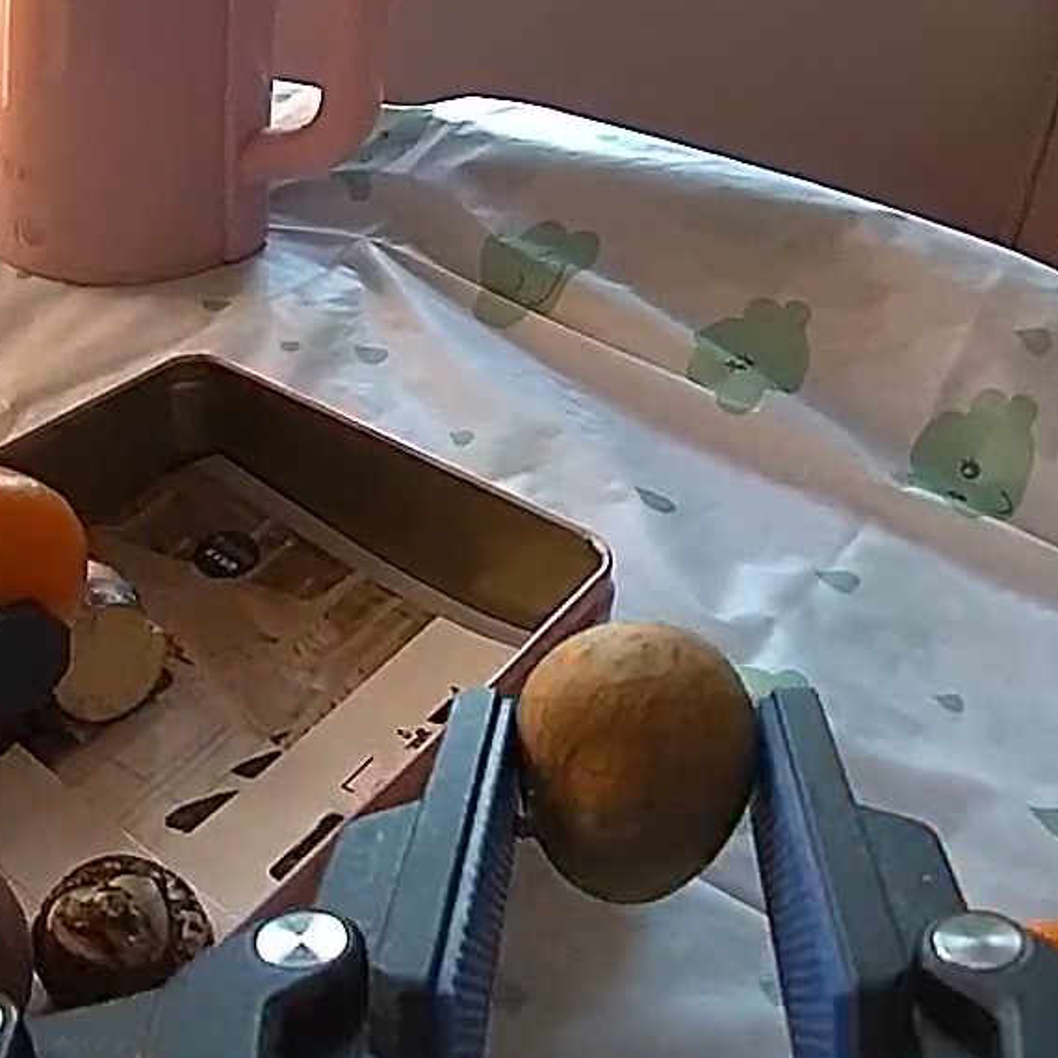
In a left-to-right scan of the image, is the dark wrinkled fruit at (121, 921) met before or after the midpoint?
Answer: before
Panning which way, left or right, would bring the dark wrinkled fruit at (121, 921) through the centre of the view before it exits?
Answer: left
Suppose the image is rotated 180 degrees. Which of the dark wrinkled fruit at (121, 921) or the brown round fruit at (635, 721) would end up nearer the top edge?
Answer: the dark wrinkled fruit
First claim: the brown round fruit at (635, 721) is not nearer the camera than the dark wrinkled fruit at (121, 921). Second claim: the dark wrinkled fruit at (121, 921) is not nearer the camera than the brown round fruit at (635, 721). Which is accurate, the first claim or the second claim?
Answer: the second claim
